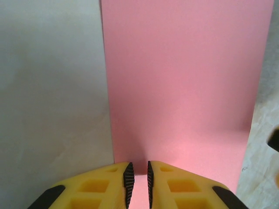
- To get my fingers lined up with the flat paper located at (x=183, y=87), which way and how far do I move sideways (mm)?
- right by 25 mm
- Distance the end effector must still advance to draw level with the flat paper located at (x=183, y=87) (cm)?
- 2 cm
